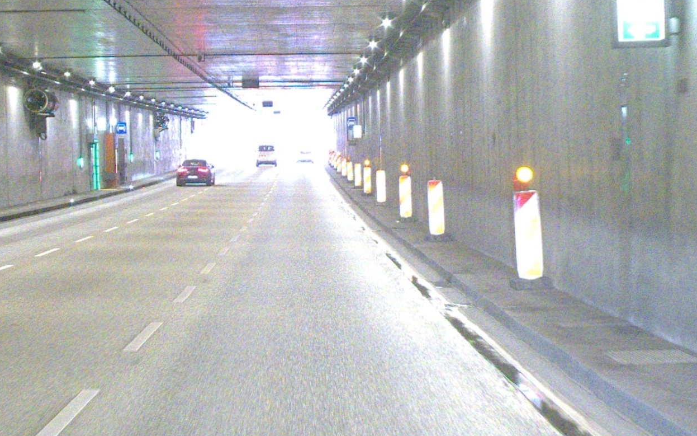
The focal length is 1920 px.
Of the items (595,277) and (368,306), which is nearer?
(595,277)

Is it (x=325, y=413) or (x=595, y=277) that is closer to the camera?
(x=325, y=413)

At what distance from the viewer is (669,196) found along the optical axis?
53.4 feet

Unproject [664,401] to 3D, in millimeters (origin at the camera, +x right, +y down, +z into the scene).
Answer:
(1972, 1137, 11999)

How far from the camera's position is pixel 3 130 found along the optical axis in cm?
5792

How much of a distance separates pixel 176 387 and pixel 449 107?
1164 inches

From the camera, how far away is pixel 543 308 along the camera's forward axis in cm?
2001

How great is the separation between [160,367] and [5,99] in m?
44.2

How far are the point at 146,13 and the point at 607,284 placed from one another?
26871 mm

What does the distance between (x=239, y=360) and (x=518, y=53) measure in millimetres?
13467

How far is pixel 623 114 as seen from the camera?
18767 millimetres

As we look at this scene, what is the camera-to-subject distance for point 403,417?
40.9 feet

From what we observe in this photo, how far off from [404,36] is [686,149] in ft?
129

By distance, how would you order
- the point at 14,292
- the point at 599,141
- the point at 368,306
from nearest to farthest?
the point at 599,141 → the point at 368,306 → the point at 14,292

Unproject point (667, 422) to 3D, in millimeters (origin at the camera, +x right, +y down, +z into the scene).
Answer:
(1885, 1198, 11356)

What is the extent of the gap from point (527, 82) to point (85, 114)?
2093 inches

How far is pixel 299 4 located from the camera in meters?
43.6

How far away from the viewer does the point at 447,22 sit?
41173 millimetres

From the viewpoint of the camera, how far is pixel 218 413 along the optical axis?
1244 centimetres

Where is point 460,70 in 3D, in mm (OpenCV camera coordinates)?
(2333, -3046, 40003)

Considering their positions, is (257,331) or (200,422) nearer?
(200,422)

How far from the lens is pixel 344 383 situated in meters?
14.4

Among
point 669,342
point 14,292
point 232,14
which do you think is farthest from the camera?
point 232,14
